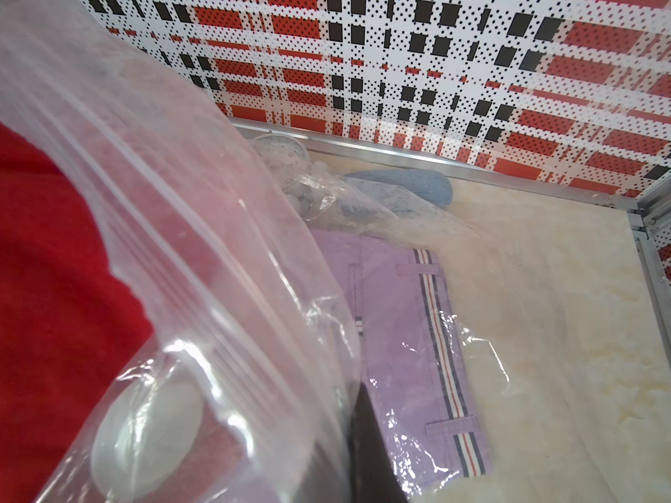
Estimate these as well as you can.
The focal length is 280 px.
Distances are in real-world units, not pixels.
Please estimate how far pixel column 445, row 25 lies from pixel column 469, row 211. Approximately 9.1 inches
What is the distance between pixel column 392, row 69 and pixel column 568, row 216, measured point to point? Approximately 13.3 inches
Is pixel column 469, row 211 farther from the camera than pixel column 424, row 324, or is it the other way around? Pixel column 469, row 211
Distance of pixel column 445, row 25 from camera < 6 inches? Reply YES or NO. NO
